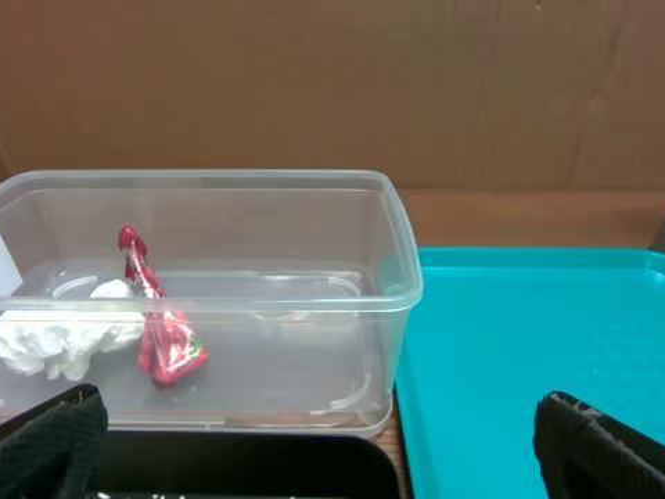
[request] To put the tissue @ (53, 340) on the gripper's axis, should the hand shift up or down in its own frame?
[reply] Down.
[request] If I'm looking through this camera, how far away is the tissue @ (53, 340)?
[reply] Approximately 11.1 inches.
